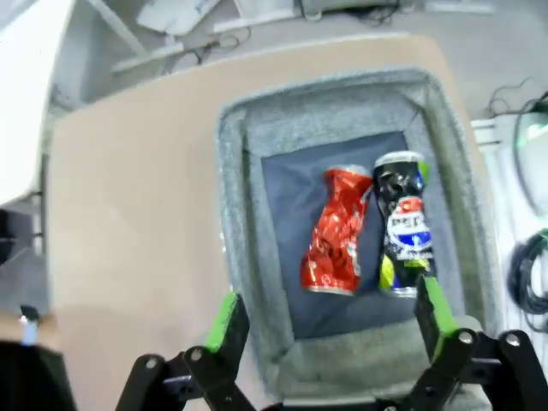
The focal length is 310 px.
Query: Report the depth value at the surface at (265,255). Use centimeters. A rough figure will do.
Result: 32
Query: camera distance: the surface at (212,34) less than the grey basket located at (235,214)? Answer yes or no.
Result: No.
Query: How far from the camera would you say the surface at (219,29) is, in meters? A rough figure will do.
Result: 1.43
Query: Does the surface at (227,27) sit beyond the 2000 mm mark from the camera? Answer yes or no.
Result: No.
